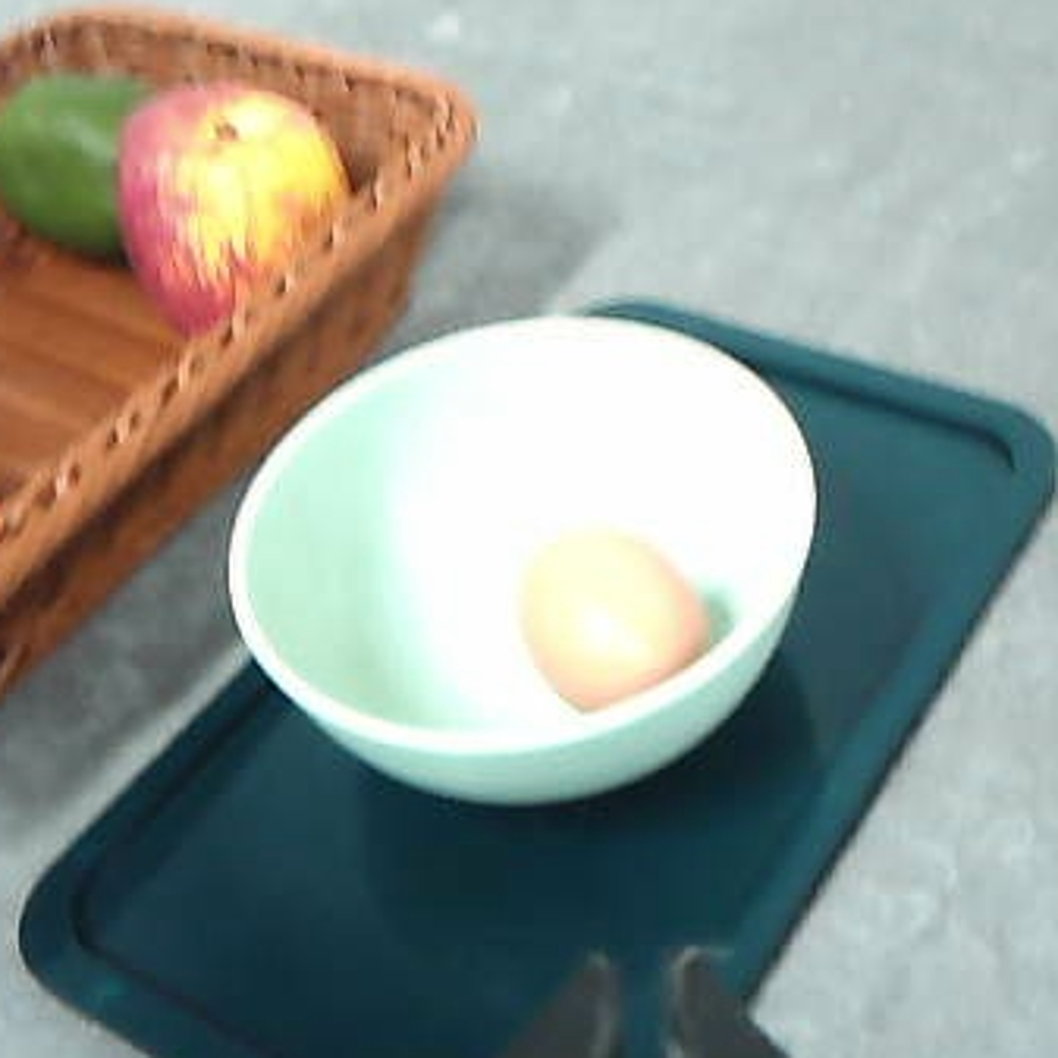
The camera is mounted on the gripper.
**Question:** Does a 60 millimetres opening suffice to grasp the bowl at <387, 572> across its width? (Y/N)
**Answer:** N

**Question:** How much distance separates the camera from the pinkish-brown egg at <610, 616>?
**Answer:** Roughly 0.339 metres.

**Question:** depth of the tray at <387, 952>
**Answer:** It's about 0.324 metres away.

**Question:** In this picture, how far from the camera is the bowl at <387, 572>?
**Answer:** Looks like 0.359 metres.

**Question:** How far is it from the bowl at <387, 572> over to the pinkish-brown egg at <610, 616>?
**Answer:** My estimate is 0.062 metres.

